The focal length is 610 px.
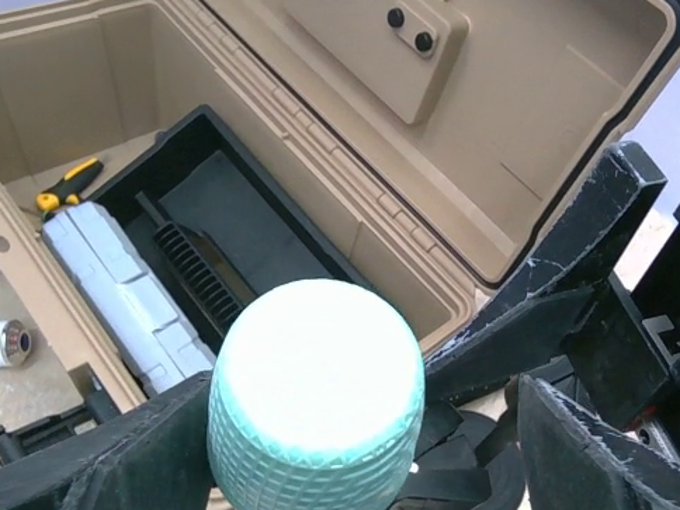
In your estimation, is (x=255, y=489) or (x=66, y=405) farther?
(x=66, y=405)

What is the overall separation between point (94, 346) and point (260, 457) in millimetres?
293

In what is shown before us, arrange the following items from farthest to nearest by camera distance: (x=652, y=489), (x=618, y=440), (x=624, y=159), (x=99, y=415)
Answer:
(x=99, y=415) → (x=624, y=159) → (x=618, y=440) → (x=652, y=489)

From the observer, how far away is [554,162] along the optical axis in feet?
1.245

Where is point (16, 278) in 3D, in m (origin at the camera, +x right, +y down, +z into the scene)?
(-0.197, 0.015, 0.391)

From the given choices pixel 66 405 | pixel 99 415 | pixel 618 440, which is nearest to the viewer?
pixel 618 440

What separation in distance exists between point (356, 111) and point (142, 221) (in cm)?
22.9

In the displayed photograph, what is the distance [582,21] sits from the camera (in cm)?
32.9

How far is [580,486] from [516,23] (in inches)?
13.25

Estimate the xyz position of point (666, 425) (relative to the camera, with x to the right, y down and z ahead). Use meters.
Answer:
(0.111, 0.058, 0.192)

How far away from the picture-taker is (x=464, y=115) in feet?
1.408

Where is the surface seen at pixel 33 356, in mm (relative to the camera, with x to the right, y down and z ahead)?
(-262, 88, 542)

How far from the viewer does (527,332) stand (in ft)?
0.688

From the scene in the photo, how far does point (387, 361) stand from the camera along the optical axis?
0.114m

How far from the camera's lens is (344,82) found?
1.650 ft

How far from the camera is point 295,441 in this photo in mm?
103

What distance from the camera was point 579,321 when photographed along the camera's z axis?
0.713ft

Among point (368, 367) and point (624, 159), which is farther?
point (624, 159)

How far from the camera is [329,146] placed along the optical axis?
49.5cm

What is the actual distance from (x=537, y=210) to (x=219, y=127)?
12.05 inches

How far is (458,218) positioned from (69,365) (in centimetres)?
27.8

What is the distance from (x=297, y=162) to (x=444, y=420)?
0.326m

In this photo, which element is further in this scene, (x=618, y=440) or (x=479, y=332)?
(x=479, y=332)
